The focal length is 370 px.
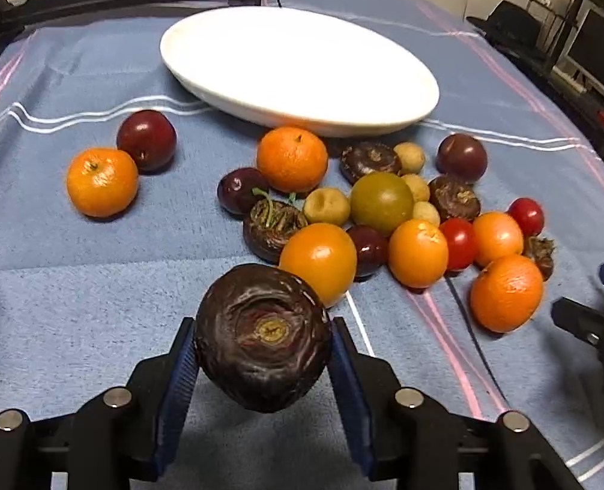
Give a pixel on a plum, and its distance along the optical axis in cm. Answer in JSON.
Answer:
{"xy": [146, 139], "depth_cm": 20.0}

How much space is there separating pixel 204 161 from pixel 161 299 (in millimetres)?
105

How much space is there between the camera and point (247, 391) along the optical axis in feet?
0.315

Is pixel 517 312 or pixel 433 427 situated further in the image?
pixel 517 312

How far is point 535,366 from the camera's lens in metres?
0.184

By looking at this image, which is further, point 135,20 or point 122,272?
point 135,20

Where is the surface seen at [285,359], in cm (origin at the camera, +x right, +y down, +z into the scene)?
(-0.4, 3.2, 9.9)

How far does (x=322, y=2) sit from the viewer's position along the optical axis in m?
0.521

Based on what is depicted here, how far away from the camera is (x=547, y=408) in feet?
0.548

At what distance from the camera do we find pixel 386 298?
19.5cm

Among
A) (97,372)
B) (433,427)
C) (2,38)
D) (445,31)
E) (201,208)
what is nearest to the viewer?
(433,427)

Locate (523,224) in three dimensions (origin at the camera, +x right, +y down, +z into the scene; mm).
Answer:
(165, -14, 237)

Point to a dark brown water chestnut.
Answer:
(263, 353)

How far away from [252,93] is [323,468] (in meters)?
0.274

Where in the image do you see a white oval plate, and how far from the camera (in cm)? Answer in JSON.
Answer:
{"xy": [297, 71], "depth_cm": 33.2}

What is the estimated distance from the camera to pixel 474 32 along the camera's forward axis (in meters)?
0.568

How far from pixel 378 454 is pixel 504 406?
0.147 meters

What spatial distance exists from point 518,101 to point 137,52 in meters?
0.484

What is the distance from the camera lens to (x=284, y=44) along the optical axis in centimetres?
36.2

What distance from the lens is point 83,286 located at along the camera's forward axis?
0.160 m
